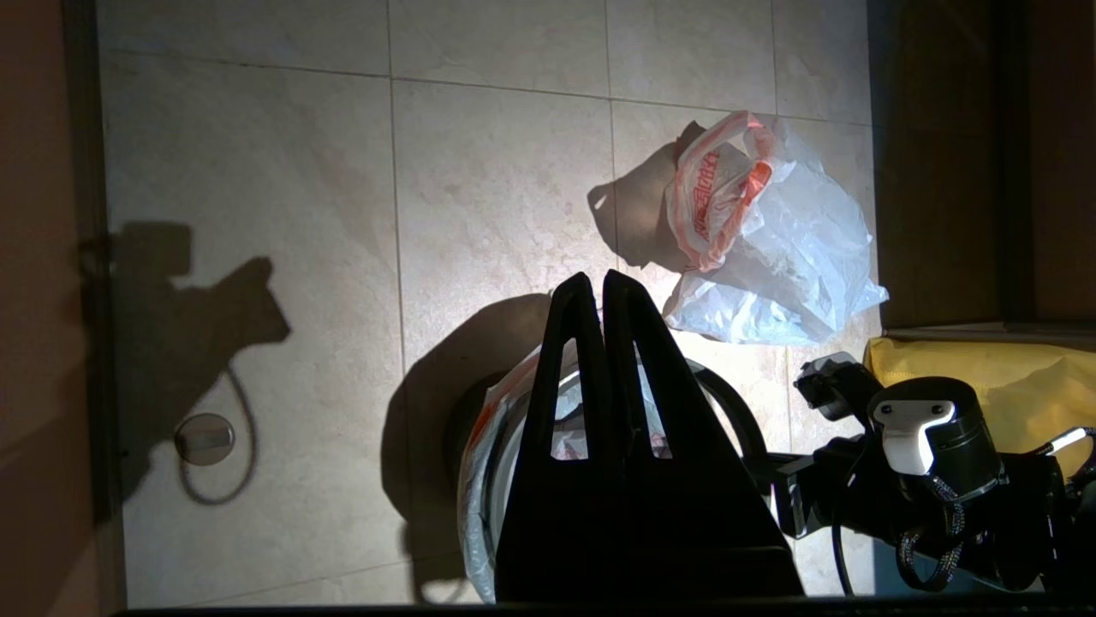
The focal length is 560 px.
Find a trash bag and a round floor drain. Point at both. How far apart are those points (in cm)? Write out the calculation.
Trash bag: pixel (766, 221), depth: about 55.0 cm
Round floor drain: pixel (203, 435), depth: about 64.1 cm
Offset in the image plane: about 66.2 cm
Depth offset = 64.1 - 55.0 = 9.1 cm
Total distance = sqrt(offset in the image plane^2 + depth offset^2) = sqrt(66.2^2 + 9.1^2) = 66.8 cm
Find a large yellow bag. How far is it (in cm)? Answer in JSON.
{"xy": [1033, 380], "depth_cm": 73.8}
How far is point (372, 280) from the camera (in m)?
0.706
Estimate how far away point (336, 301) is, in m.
0.692
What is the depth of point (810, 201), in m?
0.621
